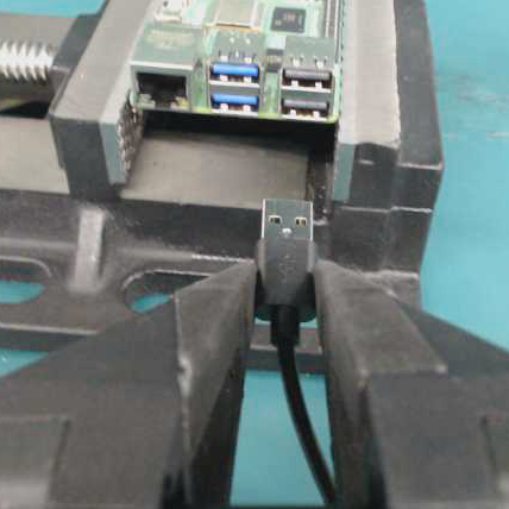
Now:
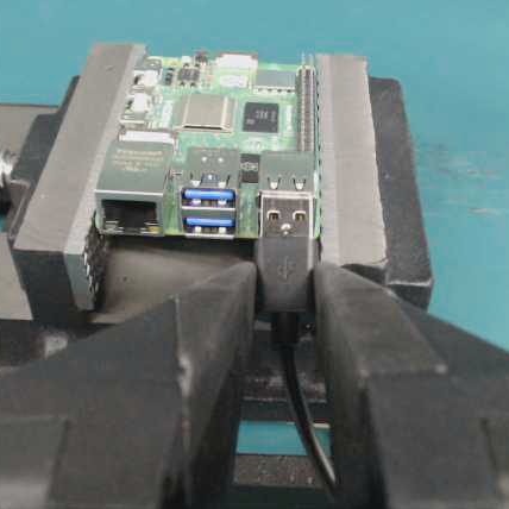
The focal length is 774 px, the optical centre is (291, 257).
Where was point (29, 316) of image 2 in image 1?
[66, 191]
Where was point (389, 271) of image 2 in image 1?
[402, 153]
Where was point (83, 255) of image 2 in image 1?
[118, 126]
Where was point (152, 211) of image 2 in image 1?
[182, 87]
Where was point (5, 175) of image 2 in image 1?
[47, 67]
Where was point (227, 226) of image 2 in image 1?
[251, 104]
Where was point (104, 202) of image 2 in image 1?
[138, 76]
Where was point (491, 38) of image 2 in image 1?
out of view
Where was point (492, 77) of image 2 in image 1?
out of view
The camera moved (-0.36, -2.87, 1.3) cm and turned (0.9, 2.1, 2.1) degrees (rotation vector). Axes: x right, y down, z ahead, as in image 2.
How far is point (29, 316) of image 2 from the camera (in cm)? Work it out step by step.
Same point in image 1: (66, 191)
Lens distortion: small
Without the rotation = (66, 191) rotated by (-0.9, -2.1, -2.1) degrees = (33, 211)
Shift in y = 211 - 316 = -105 px
Pixels from centre = 211 - 257 = -46 px
Depth = (focal length * move down - pixels from centre * move ahead) / shift = (774 * (-2.87) - (-46) * 1.3) / (-105) = (-2221.38 - (-59.8)) / (-105) = -2161.58 / (-105) = 20.6 cm
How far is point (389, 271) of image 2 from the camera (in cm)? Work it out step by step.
Same point in image 1: (402, 153)
Lens distortion: small
Without the rotation = (402, 153) rotated by (-0.9, -2.1, -2.1) degrees = (369, 162)
Shift in y = 162 - 271 = -109 px
Pixels from centre = 162 - 257 = -95 px
Depth = (focal length * move down - pixels from centre * move ahead) / shift = (774 * (-2.87) - (-95) * 1.3) / (-109) = (-2221.38 - (-123.5)) / (-109) = -2097.88 / (-109) = 19.2 cm
